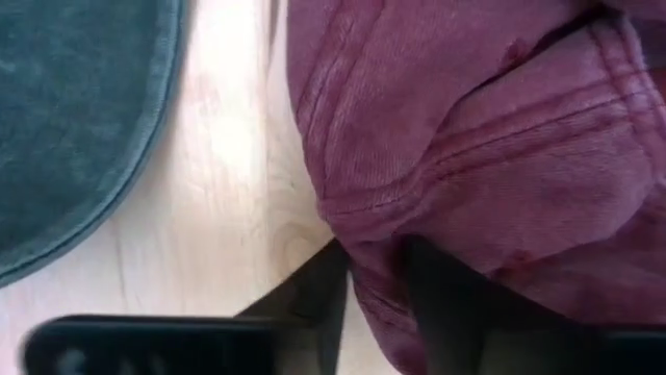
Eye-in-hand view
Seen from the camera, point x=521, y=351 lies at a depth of 4.7 centimetres.
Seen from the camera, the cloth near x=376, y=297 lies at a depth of 11.2 centimetres.
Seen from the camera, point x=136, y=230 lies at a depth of 11.2 centimetres.
